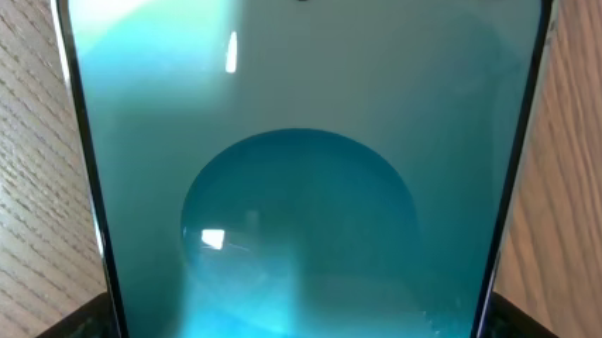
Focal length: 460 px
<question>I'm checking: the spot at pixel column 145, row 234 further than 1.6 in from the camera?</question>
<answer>Yes.</answer>
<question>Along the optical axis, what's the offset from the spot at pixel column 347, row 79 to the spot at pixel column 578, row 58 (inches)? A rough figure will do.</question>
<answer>Roughly 6 in farther from the camera.</answer>
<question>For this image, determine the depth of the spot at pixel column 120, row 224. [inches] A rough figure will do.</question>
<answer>Its depth is about 3 in.</answer>
